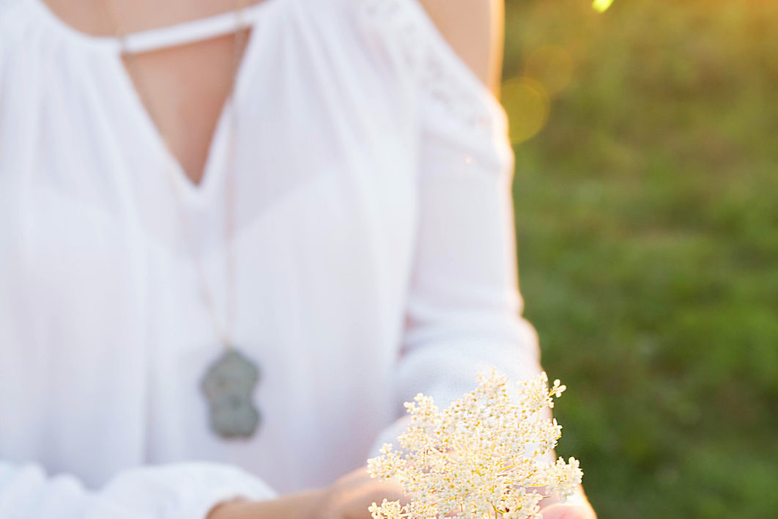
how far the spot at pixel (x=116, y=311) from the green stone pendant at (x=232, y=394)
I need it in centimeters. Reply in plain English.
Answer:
Taking depth into account, the spot at pixel (x=116, y=311) and the green stone pendant at (x=232, y=394) are 8.5 centimetres apart.
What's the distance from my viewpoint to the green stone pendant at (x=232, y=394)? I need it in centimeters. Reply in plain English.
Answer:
The green stone pendant at (x=232, y=394) appears at a camera distance of 69.0 centimetres.
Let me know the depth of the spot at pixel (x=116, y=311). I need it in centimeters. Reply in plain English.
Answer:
The spot at pixel (x=116, y=311) appears at a camera distance of 67.2 centimetres.
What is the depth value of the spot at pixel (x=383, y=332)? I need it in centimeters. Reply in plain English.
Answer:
The depth of the spot at pixel (x=383, y=332) is 71.6 centimetres.
